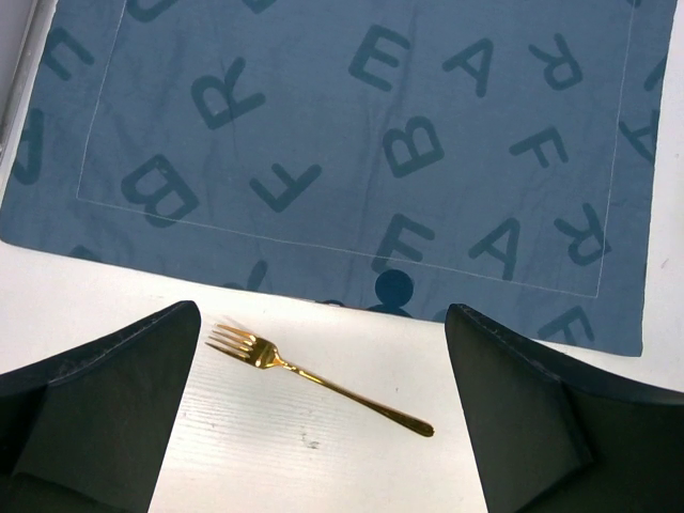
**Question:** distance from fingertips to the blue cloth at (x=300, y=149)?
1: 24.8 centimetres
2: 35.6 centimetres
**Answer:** 1

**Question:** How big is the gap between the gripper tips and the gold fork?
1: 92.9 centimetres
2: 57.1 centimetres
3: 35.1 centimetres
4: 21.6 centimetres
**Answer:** 4

